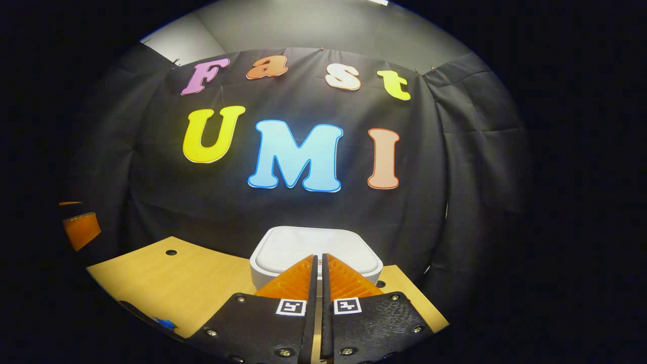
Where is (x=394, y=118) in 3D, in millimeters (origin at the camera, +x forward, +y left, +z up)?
(670, -363, 375)

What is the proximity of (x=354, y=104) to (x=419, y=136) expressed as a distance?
379mm

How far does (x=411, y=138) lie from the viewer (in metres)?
0.681

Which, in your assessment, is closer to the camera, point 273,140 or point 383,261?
point 273,140

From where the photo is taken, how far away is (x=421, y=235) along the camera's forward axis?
670 mm

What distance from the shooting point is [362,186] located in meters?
0.649

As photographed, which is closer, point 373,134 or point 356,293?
point 356,293

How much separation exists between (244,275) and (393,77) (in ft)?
4.290

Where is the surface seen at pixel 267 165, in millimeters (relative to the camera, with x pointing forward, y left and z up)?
(580, 198, 89)

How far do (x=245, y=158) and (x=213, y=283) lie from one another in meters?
0.528

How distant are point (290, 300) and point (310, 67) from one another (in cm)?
94.0

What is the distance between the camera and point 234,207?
0.574 m

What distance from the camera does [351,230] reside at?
64.2 cm

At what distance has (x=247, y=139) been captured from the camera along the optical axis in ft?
1.895

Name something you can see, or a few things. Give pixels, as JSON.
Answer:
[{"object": "white garbage bin", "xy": [293, 244]}]

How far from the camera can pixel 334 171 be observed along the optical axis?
0.616 m

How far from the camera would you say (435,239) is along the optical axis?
0.667m
